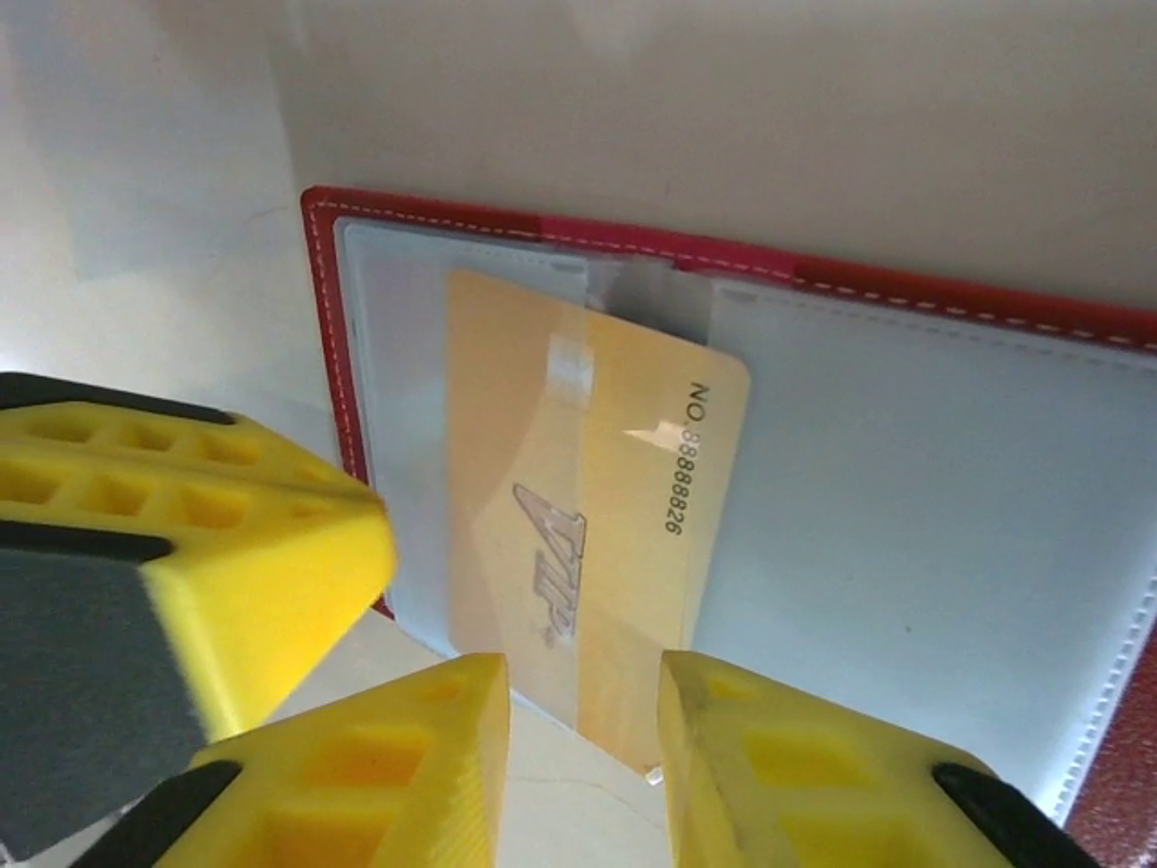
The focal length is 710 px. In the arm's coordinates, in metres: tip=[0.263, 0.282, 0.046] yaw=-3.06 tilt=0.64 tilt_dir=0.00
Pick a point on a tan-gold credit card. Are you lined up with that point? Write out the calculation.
Tan-gold credit card: pixel (579, 525)
Where the gripper would land if lowered straight down: (679, 595)
Offset right in the picture ≈ -0.020 m
Offset up in the picture ≈ 0.006 m
Picture right, in the arm's axes = (cos(yaw), sin(yaw)) = (cos(-3.06), sin(-3.06)) = (-0.997, -0.082)
Picture up, in the arm's axes = (-sin(yaw), cos(yaw)) = (0.082, -0.997)
Move = offset right × picture right + offset up × picture up = -0.020 × (-0.997, -0.082) + 0.006 × (0.082, -0.997) = (0.020, -0.004) m
Goal = tip + move = (0.263, 0.282) + (0.020, -0.004) = (0.283, 0.278) m
Distance to move = √(0.020² + (-0.004)²) = 0.02040 m
Lined up (within 0.02 m)? 0.02040 ≥ 0.02, so no
